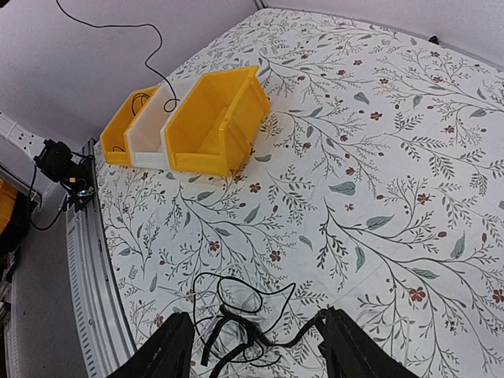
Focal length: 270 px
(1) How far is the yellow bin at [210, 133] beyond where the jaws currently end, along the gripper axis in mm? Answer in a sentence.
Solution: In the gripper's forward direction, the gap from the tips to the yellow bin at [210, 133] measures 406 millimeters.
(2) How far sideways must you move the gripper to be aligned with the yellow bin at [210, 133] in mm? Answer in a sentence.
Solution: The lateral move that lines the hand up with the yellow bin at [210, 133] is 75 millimeters to the left.
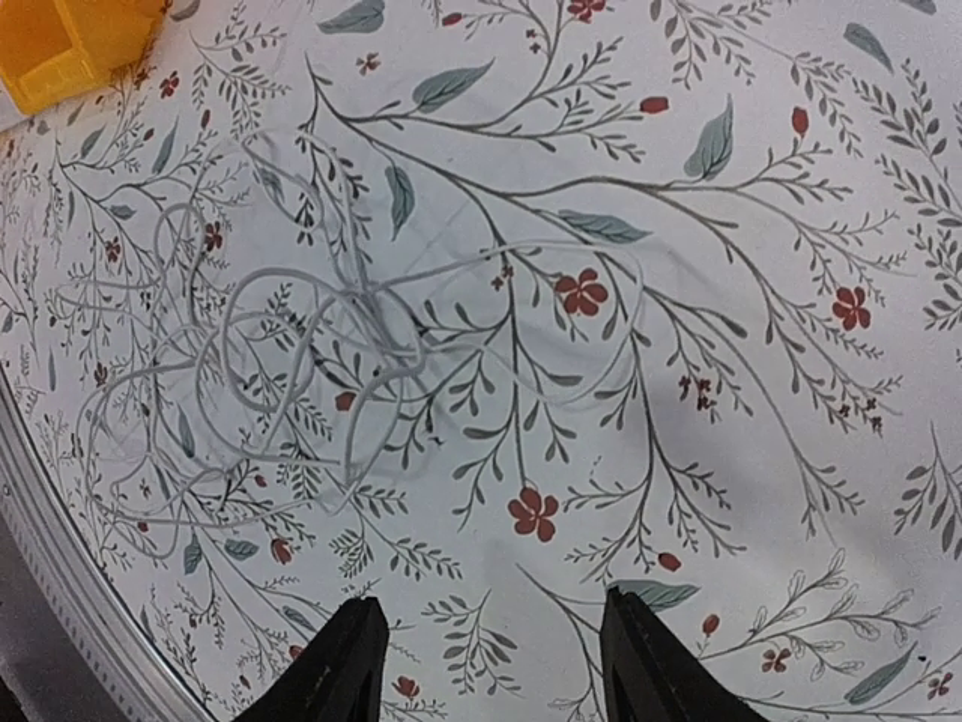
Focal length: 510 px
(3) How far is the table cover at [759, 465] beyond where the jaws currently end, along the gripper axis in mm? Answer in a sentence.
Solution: In the gripper's forward direction, the gap from the tips to the table cover measures 55 millimeters.
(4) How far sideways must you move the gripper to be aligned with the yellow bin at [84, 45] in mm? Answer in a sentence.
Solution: The lateral move that lines the hand up with the yellow bin is 209 millimeters to the left.
